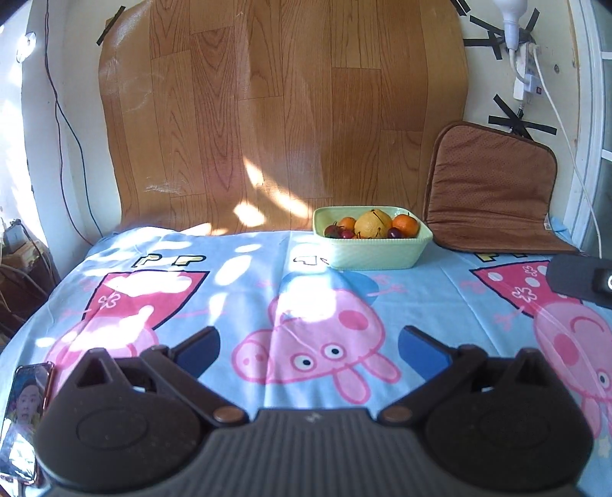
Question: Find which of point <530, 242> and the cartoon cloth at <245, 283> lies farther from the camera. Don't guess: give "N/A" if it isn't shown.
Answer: Point <530, 242>

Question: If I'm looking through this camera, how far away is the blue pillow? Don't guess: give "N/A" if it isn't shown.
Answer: N/A

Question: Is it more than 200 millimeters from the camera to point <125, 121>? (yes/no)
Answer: Yes

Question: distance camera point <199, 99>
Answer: 465 millimeters

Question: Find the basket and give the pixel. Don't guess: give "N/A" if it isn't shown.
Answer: <373, 254>

